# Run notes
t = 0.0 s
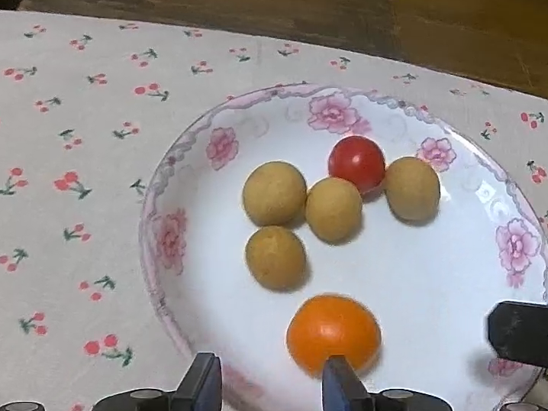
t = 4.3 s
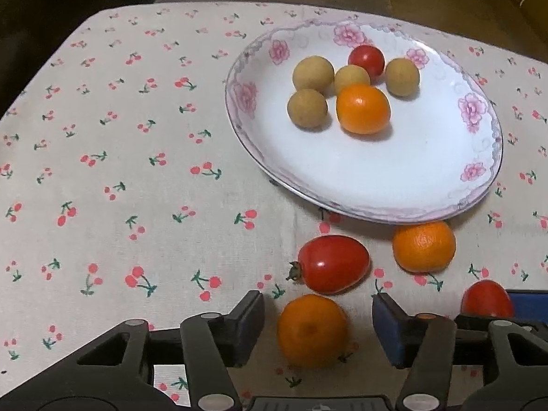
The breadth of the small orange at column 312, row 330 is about 3.4 cm.
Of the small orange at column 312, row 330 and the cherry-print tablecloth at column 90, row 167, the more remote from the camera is the cherry-print tablecloth.
